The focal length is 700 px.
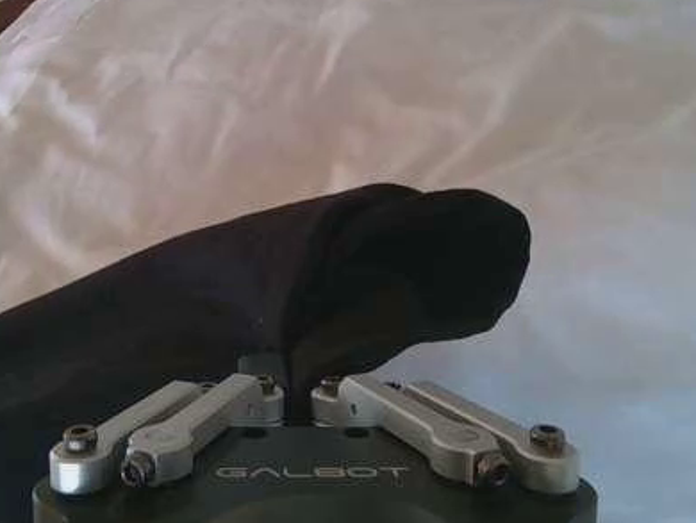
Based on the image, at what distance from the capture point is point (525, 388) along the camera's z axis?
280mm

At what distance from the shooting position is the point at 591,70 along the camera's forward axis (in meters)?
0.44

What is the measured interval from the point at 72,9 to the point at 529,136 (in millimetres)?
849

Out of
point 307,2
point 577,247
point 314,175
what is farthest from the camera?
point 307,2

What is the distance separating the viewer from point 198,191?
48.5cm

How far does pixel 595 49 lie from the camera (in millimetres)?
453

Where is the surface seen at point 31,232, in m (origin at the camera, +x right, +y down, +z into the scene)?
(-0.247, -0.022, 0.521)

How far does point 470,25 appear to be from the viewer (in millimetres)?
528

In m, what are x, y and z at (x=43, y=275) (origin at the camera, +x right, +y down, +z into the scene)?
(-0.212, 0.011, 0.468)

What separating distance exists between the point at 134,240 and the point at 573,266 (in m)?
0.28

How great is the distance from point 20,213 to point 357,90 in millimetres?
292

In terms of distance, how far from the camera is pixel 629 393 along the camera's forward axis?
0.26 meters

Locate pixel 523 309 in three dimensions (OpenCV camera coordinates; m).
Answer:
(0.072, 0.019, 0.306)

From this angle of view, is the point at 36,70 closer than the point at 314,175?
No

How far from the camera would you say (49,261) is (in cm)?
48.2

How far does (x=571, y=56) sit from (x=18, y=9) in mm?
1542

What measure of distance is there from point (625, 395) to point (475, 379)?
0.06m

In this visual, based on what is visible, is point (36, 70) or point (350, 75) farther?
point (36, 70)

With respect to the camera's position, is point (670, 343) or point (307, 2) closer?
point (670, 343)

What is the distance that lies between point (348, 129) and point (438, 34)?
0.385ft

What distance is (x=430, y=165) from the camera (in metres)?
0.42

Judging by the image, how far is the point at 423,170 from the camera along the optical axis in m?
0.42

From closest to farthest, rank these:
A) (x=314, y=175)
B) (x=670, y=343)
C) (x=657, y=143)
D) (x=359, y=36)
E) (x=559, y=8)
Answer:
(x=670, y=343) < (x=657, y=143) < (x=314, y=175) < (x=559, y=8) < (x=359, y=36)
